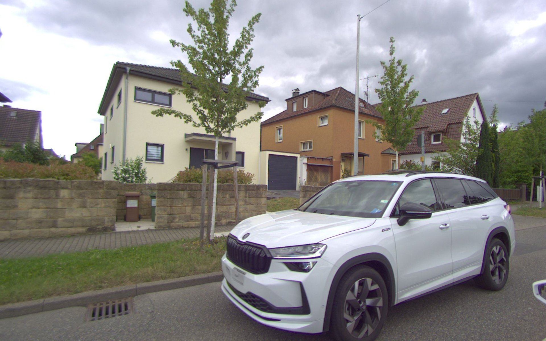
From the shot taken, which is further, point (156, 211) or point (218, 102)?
point (156, 211)

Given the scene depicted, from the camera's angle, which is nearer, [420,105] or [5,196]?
[5,196]

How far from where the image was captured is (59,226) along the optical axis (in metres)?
6.87

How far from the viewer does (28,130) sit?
33400 mm

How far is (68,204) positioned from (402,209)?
25.0 ft

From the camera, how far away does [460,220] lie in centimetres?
363

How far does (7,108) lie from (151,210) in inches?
1551

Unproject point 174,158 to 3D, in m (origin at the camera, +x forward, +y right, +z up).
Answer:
(16.19, -5.81, 0.78)

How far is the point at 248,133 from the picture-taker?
19.1 m

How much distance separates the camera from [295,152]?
2048 centimetres

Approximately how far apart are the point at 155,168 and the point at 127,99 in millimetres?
3767

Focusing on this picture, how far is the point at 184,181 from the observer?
8.34 m

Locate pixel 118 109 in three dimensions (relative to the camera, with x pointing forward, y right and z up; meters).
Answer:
(15.08, -8.45, 3.28)

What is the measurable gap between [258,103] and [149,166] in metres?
11.7

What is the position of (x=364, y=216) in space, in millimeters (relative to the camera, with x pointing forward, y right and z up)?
(3060, 973, -464)

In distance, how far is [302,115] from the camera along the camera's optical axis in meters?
24.2

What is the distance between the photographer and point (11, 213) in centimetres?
642

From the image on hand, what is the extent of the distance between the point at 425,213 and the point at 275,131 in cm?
2490

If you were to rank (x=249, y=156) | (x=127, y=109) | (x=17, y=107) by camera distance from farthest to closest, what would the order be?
1. (x=17, y=107)
2. (x=249, y=156)
3. (x=127, y=109)

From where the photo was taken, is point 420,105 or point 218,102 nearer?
point 218,102

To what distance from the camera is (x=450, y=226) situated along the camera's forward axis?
11.1 ft

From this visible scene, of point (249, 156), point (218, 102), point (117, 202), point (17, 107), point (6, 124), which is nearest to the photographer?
point (218, 102)

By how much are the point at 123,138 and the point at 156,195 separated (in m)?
8.44
